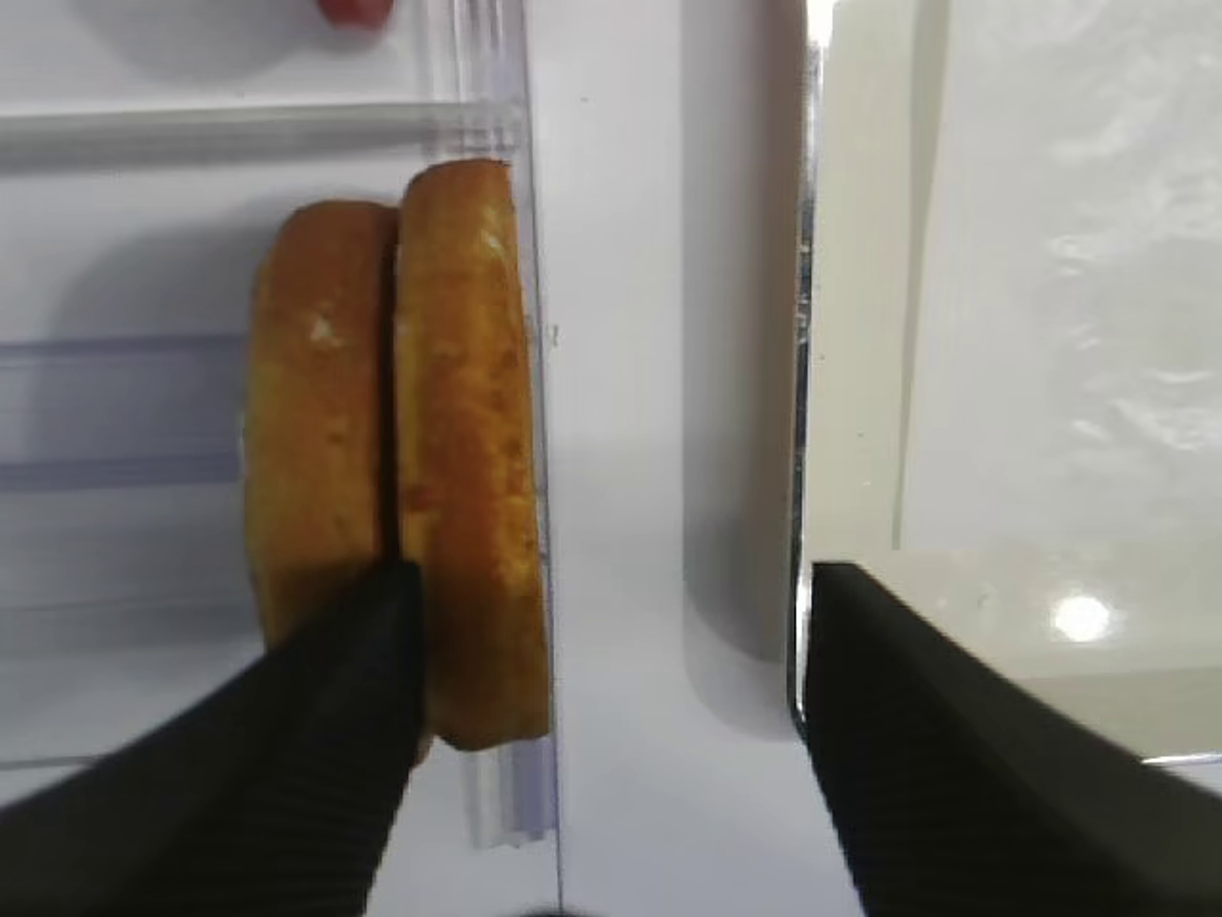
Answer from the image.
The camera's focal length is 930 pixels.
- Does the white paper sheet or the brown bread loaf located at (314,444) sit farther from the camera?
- the white paper sheet
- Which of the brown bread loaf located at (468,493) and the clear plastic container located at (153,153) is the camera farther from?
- the clear plastic container
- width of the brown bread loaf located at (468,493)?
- 17 mm
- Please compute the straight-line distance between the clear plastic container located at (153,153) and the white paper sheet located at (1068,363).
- 212 mm
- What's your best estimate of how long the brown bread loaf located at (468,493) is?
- 86 mm
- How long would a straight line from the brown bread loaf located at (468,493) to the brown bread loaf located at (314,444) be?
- 21 mm
